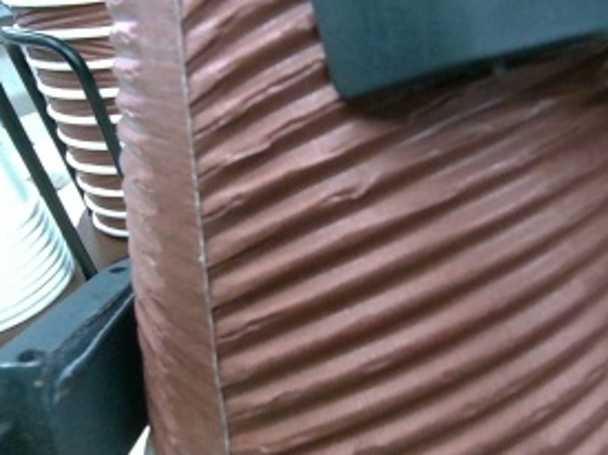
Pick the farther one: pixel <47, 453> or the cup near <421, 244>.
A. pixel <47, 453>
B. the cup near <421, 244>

A

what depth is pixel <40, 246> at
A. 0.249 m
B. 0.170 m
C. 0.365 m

A

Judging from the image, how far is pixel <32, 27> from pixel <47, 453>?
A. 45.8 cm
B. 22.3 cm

B

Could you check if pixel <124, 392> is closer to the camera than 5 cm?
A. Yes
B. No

B

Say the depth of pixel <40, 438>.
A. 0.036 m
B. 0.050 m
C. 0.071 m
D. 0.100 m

C

